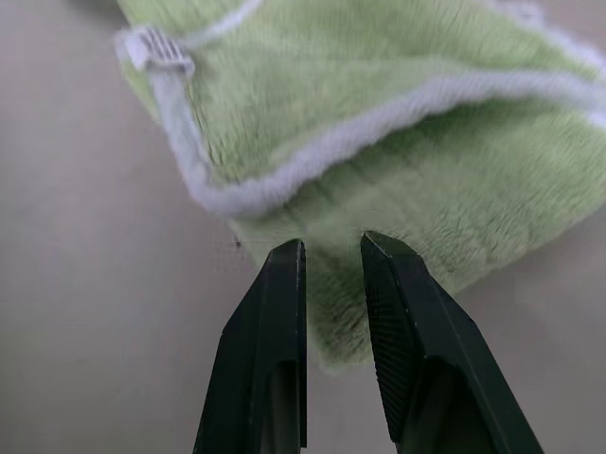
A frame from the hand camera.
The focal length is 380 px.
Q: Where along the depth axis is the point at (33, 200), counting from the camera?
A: It's roughly 15.9 cm from the lens.
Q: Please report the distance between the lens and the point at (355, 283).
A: Somewhere near 9.6 cm.
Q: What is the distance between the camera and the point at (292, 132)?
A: It's 10.4 cm away.
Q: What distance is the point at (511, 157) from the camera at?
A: Roughly 10.2 cm from the viewpoint.
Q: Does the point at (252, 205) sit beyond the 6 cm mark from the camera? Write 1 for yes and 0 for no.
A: 1
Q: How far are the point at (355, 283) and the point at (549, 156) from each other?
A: Around 6.4 cm, point to point.
